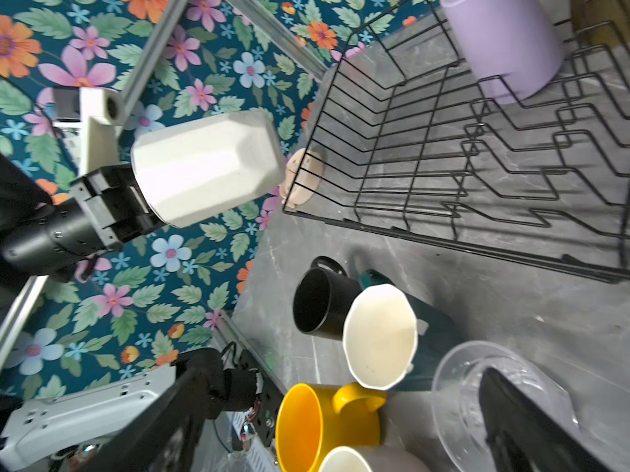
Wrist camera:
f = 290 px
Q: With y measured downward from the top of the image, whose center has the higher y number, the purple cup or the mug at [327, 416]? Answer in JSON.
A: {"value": "the mug"}
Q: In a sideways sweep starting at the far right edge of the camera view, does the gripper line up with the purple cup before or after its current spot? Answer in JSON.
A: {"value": "before"}
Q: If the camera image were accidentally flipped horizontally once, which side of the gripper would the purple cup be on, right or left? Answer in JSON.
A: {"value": "left"}
